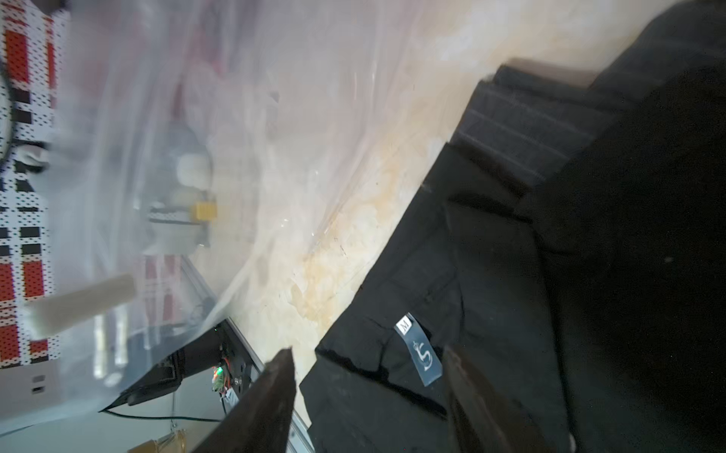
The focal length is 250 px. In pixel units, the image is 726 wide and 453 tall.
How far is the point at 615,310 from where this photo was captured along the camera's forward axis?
11.2 cm

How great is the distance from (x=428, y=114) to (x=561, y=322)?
0.14 meters

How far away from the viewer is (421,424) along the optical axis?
0.18 m

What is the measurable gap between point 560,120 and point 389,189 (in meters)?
0.11

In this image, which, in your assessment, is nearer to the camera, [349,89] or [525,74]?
[525,74]

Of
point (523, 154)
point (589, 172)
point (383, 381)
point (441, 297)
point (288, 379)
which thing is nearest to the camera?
point (288, 379)

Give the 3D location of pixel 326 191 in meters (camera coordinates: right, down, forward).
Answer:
(-0.038, -0.029, 0.255)

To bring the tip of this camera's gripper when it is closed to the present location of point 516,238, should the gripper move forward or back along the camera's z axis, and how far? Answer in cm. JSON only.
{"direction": "forward", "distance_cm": 3.6}

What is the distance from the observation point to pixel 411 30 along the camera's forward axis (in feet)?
0.63

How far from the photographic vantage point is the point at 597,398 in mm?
109

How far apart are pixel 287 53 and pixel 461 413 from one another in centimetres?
35.2

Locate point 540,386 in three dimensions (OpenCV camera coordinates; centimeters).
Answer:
(8.5, 7.4, 12.2)

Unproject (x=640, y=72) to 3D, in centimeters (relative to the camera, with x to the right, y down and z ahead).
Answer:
(11.8, -6.0, 10.9)

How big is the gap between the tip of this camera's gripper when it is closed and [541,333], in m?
0.09

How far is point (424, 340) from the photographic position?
17.0 centimetres

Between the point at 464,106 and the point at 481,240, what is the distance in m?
0.08

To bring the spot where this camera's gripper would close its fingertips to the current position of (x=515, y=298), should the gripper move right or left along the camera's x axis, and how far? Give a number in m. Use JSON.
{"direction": "right", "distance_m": 0.075}

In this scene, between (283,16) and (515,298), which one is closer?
(515,298)

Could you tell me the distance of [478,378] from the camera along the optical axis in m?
0.07

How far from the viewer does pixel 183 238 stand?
47.9 centimetres

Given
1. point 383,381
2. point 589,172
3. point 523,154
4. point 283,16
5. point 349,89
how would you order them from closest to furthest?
point 589,172, point 523,154, point 383,381, point 349,89, point 283,16

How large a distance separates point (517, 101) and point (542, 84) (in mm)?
13

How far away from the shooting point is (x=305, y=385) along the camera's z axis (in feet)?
0.86

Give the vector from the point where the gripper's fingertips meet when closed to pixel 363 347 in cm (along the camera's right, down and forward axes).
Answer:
(-0.2, 4.3, 11.1)

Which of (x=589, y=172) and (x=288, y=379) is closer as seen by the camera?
(x=288, y=379)

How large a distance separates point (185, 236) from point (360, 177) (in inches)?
16.81

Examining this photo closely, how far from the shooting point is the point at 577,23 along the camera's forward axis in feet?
0.42
